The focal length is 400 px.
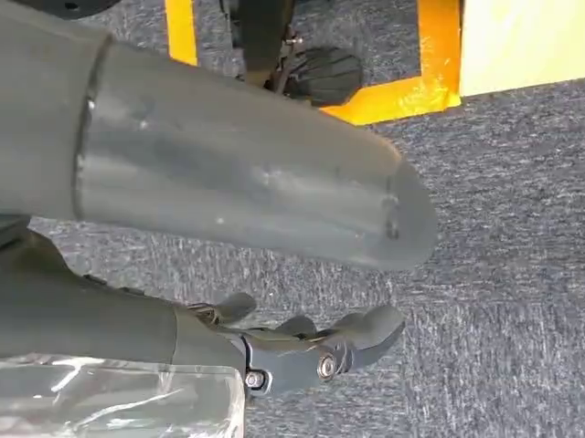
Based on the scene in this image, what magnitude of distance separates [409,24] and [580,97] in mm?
259

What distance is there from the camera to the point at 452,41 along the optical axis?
1.904 feet

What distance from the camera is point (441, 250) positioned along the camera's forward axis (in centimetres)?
59.9

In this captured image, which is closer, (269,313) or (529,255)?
(529,255)

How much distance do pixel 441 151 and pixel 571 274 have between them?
0.820ft

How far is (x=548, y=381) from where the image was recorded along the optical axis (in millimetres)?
559

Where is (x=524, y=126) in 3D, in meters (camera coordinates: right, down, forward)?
(0.328, -0.131, 0.552)

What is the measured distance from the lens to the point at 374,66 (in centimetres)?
62.1

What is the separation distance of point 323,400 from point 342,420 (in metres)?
0.045

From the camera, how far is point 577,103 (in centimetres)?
52.8

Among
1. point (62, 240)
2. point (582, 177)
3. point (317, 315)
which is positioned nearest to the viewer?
point (582, 177)

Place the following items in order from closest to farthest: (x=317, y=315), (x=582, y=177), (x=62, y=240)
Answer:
1. (x=582, y=177)
2. (x=317, y=315)
3. (x=62, y=240)

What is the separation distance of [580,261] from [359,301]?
0.319 m

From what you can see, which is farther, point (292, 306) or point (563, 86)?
point (292, 306)

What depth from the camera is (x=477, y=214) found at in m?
0.580

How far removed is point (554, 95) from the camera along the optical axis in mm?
537

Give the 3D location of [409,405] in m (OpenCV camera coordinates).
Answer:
(0.188, 0.302, 0.630)

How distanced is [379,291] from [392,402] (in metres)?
0.185

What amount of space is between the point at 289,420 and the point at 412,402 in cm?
22.3

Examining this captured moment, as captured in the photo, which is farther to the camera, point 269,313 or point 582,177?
point 269,313

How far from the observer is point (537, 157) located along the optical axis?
54.8 cm

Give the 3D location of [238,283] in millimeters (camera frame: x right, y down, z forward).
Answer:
(-100, 119, 729)

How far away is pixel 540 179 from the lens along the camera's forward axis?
1.799ft
